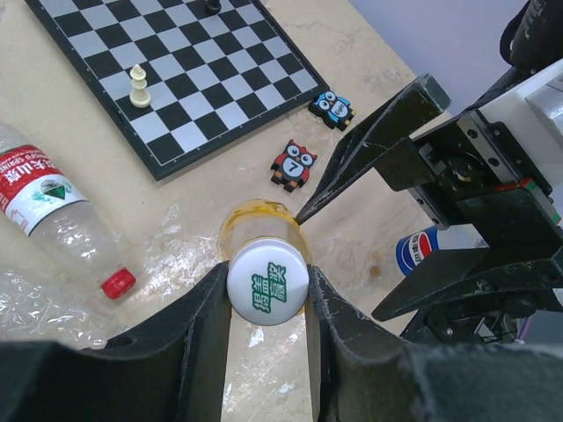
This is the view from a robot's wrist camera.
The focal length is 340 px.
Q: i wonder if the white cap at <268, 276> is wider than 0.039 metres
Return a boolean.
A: False
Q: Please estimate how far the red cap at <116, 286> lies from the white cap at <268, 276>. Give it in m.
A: 0.289
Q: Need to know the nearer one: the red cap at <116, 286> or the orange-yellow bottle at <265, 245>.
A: orange-yellow bottle
